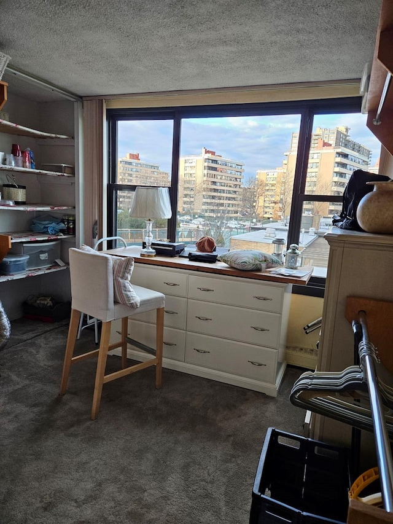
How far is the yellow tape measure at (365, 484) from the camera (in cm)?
110.6
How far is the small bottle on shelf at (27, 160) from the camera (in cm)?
334.4
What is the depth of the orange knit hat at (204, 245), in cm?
295.9
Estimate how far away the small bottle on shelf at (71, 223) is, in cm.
372.7
